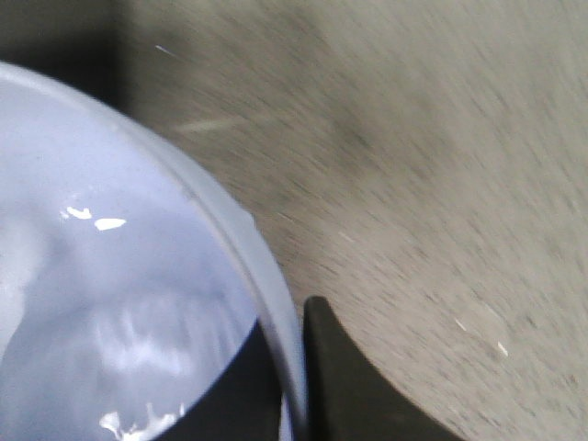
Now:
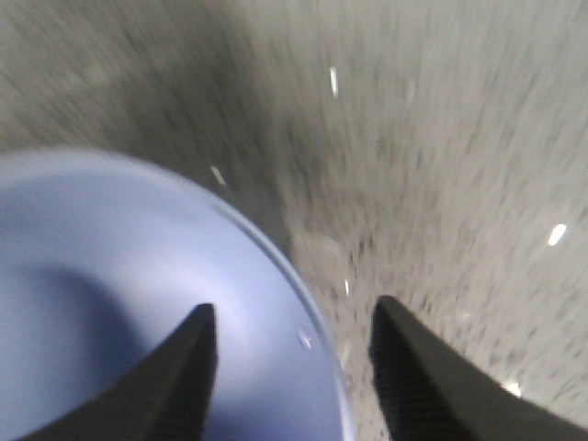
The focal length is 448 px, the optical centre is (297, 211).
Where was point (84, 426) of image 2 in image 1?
on the gripper
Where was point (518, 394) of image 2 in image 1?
on the gripper
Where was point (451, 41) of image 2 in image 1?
out of view
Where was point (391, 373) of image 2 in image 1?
on the gripper
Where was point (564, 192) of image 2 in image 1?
out of view
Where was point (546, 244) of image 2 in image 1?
out of view
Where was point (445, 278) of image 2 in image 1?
out of view
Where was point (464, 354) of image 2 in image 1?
on the gripper
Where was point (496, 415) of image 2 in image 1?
on the gripper
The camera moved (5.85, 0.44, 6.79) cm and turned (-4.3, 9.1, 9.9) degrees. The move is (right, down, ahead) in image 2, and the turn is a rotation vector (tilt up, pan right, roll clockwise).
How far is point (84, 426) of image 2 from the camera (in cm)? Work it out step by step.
Match in image 1: it moves with the camera, so can't triangulate
Depth ≈ 6.5 cm
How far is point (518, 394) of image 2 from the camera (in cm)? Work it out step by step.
Match in image 1: it moves with the camera, so can't triangulate
Depth ≈ 7.2 cm
